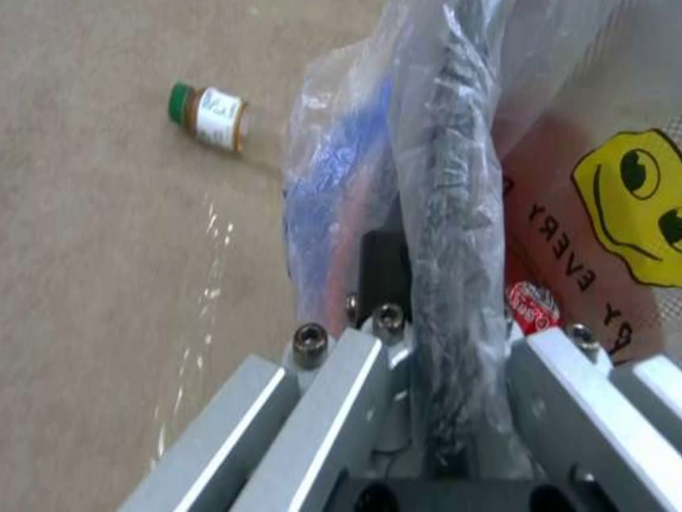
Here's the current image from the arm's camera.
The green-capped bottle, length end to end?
About 98 mm.

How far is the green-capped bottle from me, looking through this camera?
About 478 mm.

